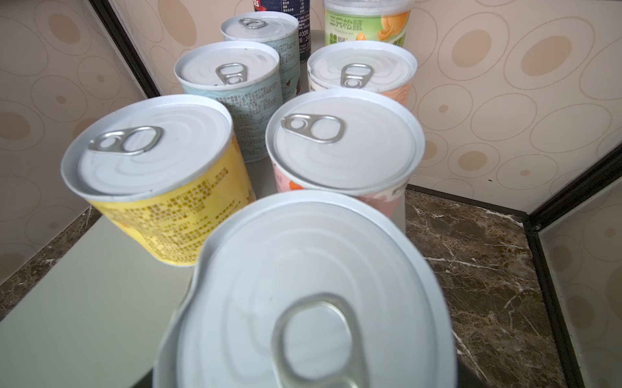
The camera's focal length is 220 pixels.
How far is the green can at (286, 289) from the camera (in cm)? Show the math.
Actual size ≈ 7.0 cm
Edges: (189, 289), (440, 289)
Size in pixels = 440 - 189 = 251 px
Distance = focal length · actual size / size in pixels = 220 · 7.0 / 251 = 6.1 cm
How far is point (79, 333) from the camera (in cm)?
11.0
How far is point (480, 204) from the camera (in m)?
0.587
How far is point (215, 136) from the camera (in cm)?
10.6
